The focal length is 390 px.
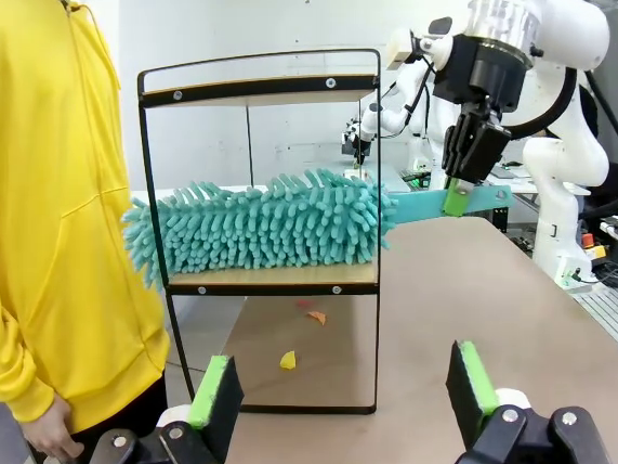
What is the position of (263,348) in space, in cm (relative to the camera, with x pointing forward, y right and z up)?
(52.4, -6.4, -16.1)

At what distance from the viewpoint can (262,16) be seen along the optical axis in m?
3.257

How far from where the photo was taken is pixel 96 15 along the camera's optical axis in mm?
1583

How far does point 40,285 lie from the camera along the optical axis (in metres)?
0.395

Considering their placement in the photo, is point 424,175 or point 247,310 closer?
point 247,310

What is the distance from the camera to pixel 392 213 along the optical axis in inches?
13.85

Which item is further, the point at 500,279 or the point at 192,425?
the point at 500,279

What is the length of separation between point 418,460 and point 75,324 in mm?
440

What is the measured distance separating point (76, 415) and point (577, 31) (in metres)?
0.803

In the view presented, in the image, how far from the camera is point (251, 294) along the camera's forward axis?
0.357 metres

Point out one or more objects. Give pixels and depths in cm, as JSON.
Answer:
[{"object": "yellow hoodie", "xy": [41, 191], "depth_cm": 38.8}]

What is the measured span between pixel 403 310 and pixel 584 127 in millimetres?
676

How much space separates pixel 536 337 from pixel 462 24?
1.416ft

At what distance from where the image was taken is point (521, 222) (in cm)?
352.5

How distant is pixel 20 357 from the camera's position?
0.352 meters

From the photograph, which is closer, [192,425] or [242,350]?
[192,425]

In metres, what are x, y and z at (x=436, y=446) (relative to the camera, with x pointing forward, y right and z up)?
(0.331, 0.126, -0.210)

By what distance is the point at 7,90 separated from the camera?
0.315m
